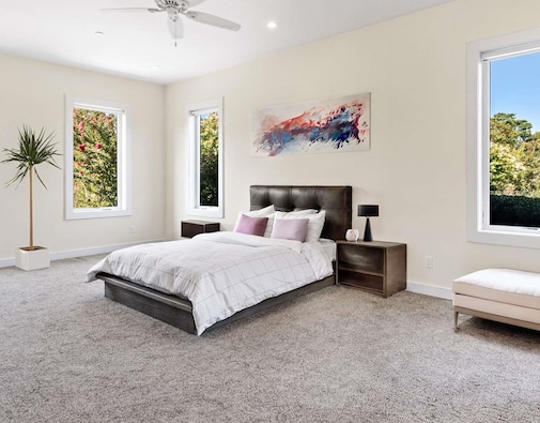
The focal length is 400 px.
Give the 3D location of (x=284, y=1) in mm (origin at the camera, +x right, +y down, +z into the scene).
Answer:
(148, -2057, 3916)

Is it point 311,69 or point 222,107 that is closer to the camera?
point 311,69

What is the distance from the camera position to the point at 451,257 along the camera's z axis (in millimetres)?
4035

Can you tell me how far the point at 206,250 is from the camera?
3914 millimetres

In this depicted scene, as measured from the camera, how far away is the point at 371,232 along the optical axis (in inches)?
182

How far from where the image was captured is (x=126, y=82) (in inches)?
273

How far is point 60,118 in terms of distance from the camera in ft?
20.2

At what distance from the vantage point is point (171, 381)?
7.89 feet

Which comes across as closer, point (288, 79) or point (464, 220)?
point (464, 220)

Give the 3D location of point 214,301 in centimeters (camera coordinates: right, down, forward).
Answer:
(-43, 70, 314)

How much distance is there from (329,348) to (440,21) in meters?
3.38

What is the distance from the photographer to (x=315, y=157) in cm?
517

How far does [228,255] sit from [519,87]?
10.3 feet

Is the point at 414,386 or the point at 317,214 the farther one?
the point at 317,214

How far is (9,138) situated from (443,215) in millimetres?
5705

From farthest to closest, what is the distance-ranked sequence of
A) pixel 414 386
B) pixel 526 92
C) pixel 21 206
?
pixel 21 206
pixel 526 92
pixel 414 386

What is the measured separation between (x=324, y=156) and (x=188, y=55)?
2427 mm

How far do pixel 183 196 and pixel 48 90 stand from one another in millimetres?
2614

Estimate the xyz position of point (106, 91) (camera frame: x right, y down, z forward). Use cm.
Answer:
(-271, -199, 668)

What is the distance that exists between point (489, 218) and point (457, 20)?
1975 mm

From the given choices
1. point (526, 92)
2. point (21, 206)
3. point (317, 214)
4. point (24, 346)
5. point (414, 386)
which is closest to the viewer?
point (414, 386)

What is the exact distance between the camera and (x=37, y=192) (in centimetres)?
598

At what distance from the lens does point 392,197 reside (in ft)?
14.6
